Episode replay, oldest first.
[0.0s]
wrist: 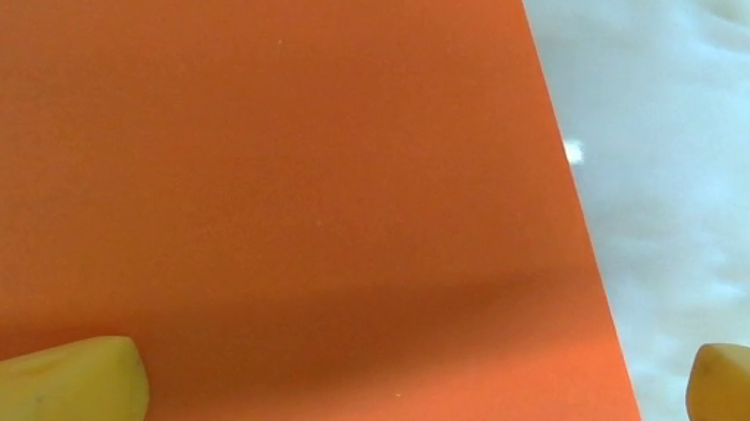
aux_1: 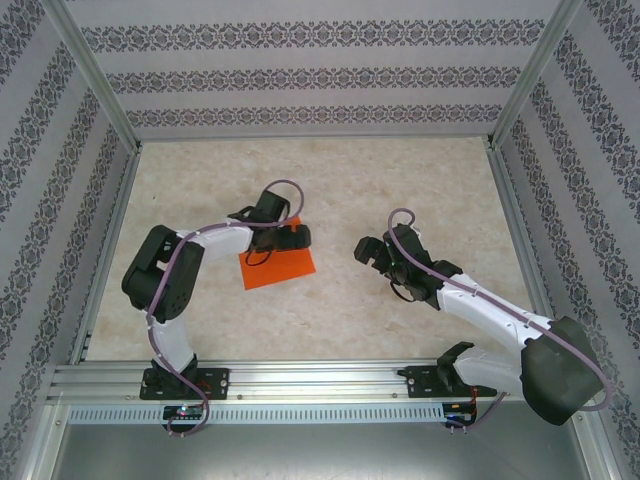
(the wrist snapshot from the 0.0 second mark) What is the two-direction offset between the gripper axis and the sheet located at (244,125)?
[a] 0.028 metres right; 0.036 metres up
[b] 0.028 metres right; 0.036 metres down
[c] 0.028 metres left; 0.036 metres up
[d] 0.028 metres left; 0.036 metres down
c
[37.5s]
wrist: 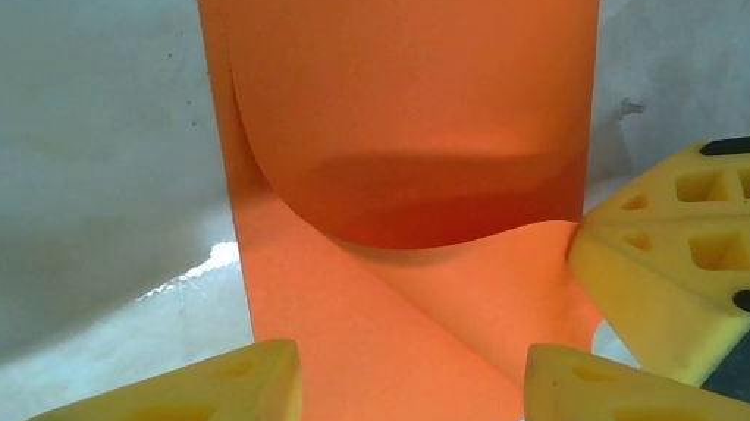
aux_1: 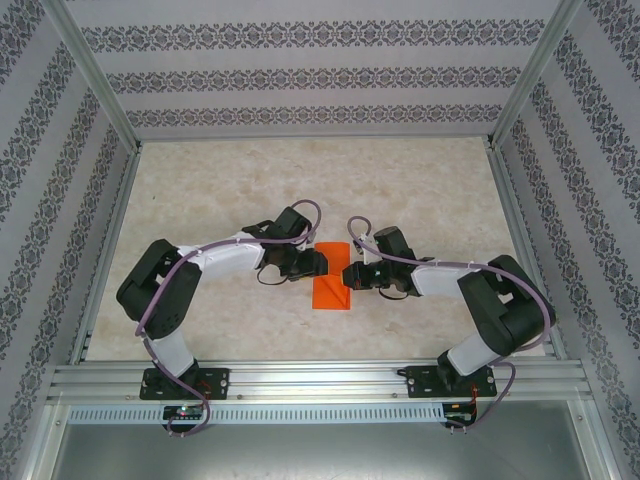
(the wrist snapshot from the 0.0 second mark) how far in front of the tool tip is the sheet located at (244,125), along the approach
0.017 metres.
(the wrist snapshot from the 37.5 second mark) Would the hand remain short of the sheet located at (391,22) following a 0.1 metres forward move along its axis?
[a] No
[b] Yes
a
